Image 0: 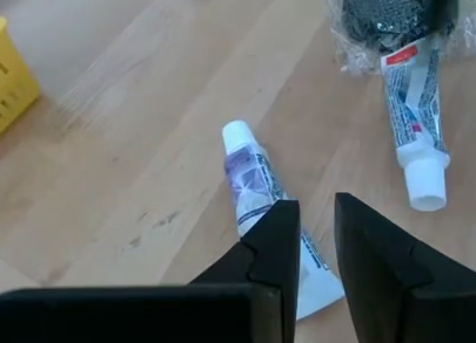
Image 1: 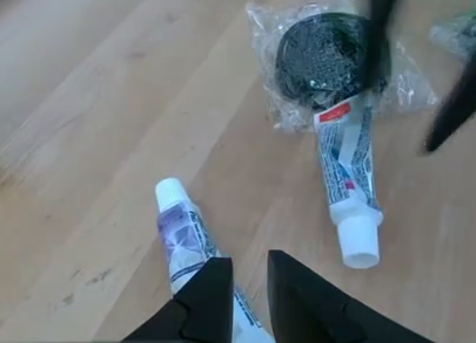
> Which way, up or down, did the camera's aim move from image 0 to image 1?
up
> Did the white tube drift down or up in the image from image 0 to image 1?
down
